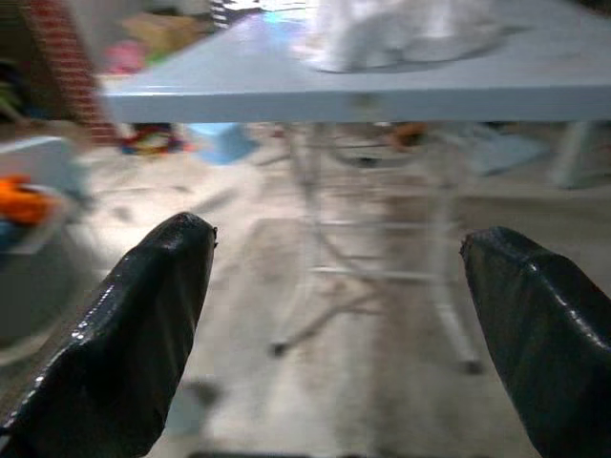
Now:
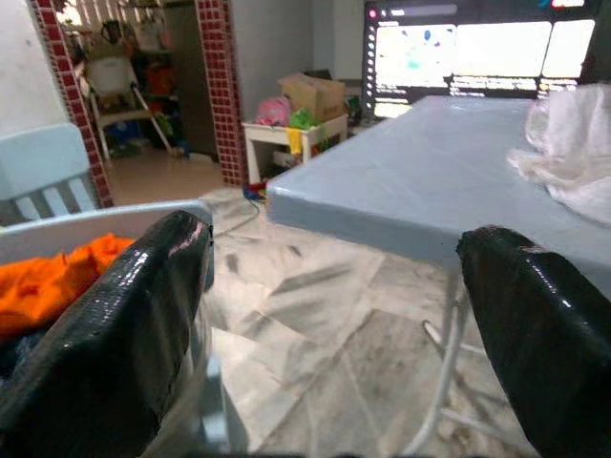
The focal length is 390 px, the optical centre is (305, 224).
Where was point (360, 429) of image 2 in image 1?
[261, 308]
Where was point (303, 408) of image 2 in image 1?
[212, 308]
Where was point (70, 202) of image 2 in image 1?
out of view
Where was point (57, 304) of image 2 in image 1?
out of view
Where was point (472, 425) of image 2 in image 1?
[338, 272]
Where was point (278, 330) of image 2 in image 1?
hidden
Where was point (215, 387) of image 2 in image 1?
hidden
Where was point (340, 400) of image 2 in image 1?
[242, 293]
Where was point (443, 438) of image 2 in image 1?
[325, 294]
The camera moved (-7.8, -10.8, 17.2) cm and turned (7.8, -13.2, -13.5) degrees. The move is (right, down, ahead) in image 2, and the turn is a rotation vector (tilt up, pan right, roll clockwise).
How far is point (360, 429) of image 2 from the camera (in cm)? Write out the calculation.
Match in image 1: (261, 308)
Lens distortion: small
With the camera's turn undone = (261, 308) rotated by (-7.8, 13.2, 13.5) degrees = (325, 362)
Parallax in y = 362 − 429 = -67 px
Pixels from centre = 362 − 224 = 138 px
Depth = (focal length × move down − pixels from centre × move ahead) ÷ parallax = (390 × (-10.8) − 138 × 17.2) ÷ (-67) = (-4212 − 2373.6) ÷ (-67) = -6585.6 ÷ (-67) = 98.3 cm
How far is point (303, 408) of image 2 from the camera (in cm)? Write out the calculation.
Match in image 1: (212, 308)
Lens distortion: small
With the camera's turn undone = (212, 308) rotated by (-7.8, 13.2, 13.5) degrees = (278, 347)
Parallax in y = 347 − 408 = -61 px
Pixels from centre = 347 − 224 = 123 px
Depth = (focal length × move down − pixels from centre × move ahead) ÷ parallax = (390 × (-10.8) − 123 × 17.2) ÷ (-61) = (-4212 − 2115.6) ÷ (-61) = -6327.6 ÷ (-61) = 103.7 cm
